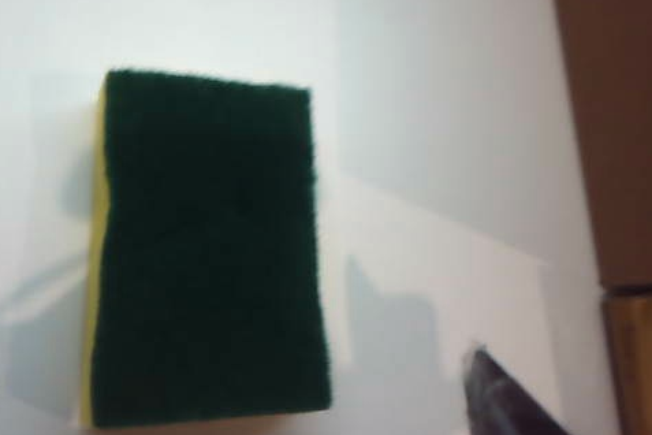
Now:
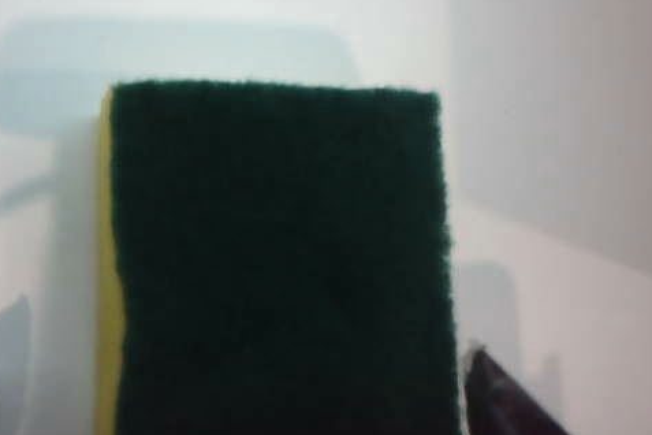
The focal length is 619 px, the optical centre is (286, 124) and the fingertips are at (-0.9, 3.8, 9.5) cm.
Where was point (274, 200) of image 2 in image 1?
[200, 143]
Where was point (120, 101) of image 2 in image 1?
[112, 79]
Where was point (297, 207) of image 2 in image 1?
[215, 149]
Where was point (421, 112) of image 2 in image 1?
[299, 100]
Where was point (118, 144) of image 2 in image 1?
[109, 103]
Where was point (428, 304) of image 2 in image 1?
[300, 215]
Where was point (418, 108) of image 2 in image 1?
[297, 97]
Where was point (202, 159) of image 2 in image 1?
[157, 114]
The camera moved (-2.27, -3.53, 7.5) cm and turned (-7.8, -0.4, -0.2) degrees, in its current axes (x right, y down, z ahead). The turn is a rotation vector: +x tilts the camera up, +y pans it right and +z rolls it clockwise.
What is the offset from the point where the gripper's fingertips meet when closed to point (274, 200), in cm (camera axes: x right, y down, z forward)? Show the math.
Match in image 1: (200, 143)
Lens distortion: small
With the camera's turn undone = (200, 143) rotated by (7.8, 0.4, 0.2) degrees = (204, 58)
Shift in y = 58 − 200 = -142 px
Pixels from centre = 58 − 124 = -66 px
Depth = (focal length × move down − pixels from centre × move ahead) ÷ shift = (619 × (-3.53) − (-66) × 7.5) ÷ (-142) = (-2185.07 − (-495)) ÷ (-142) = -1690.07 ÷ (-142) = 11.9 cm
Right of the camera = (x − centre x) × depth ÷ focal length = (274 − 286) × 11.9 ÷ 619 = -0.2 cm
Down from the camera = (y − centre y) × depth ÷ focal length = (200 − 124) × 11.9 ÷ 619 = 1.5 cm
From the fingertips = (right, down, depth) − fingertips = (-0.2, 1.5, 11.9) − (-0.9, 3.8, 9.5) = (0.7, -2.3, 2.4) cm
Would closing now pinch that exact spot? no
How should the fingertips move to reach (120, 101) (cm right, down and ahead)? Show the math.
Match in image 1: (112, 79)
Lens distortion: small
With the camera's turn undone = (112, 79) rotated by (7.8, 0.4, 0.2) degrees = (114, -8)
Shift in y = -8 − 101 = -109 px
Pixels from centre = -8 − 124 = -132 px
Depth = (focal length × move down − pixels from centre × move ahead) ÷ shift = (619 × (-3.53) − (-132) × 7.5) ÷ (-109) = (-2185.07 − (-990)) ÷ (-109) = -1195.07 ÷ (-109) = 11.0 cm
Right of the camera = (x − centre x) × depth ÷ focal length = (120 − 286) × 11.0 ÷ 619 = -2.9 cm
Down from the camera = (y − centre y) × depth ÷ focal length = (101 − 124) × 11.0 ÷ 619 = -0.4 cm
From the fingertips = (right, down, depth) − fingertips = (-2.9, -0.4, 11.0) − (-0.9, 3.8, 9.5) = (-2.0, -4.2, 1.5) cm
Would closing now pinch that exact spot? no
